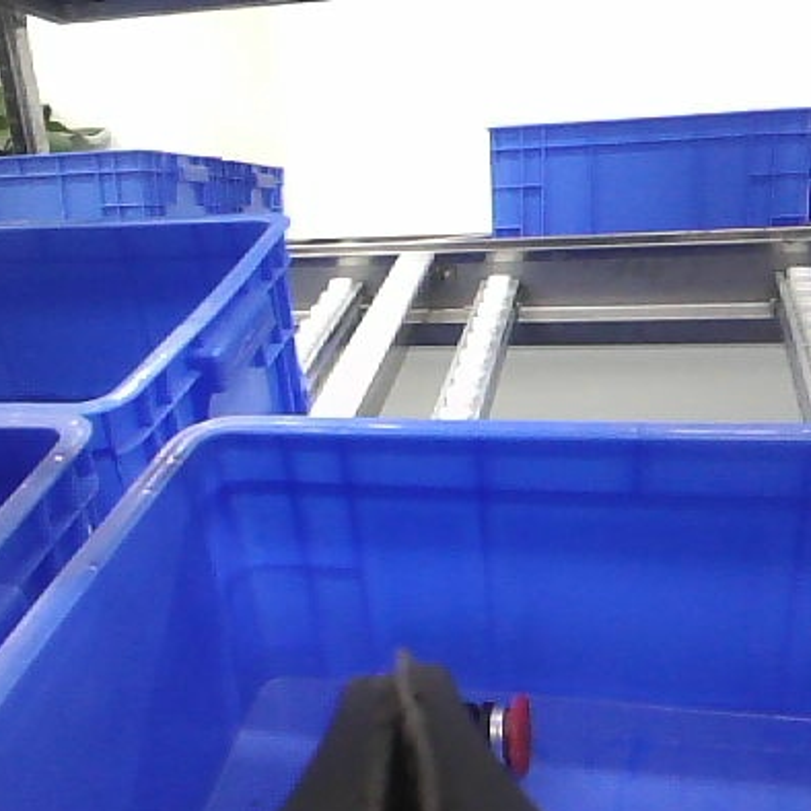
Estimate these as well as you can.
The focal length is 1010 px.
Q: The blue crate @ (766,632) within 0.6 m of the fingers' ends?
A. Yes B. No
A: A
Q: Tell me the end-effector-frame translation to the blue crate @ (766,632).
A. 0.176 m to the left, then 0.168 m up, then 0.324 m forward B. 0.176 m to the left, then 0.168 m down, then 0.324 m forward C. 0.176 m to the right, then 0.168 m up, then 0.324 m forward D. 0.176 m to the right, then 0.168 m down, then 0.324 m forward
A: D
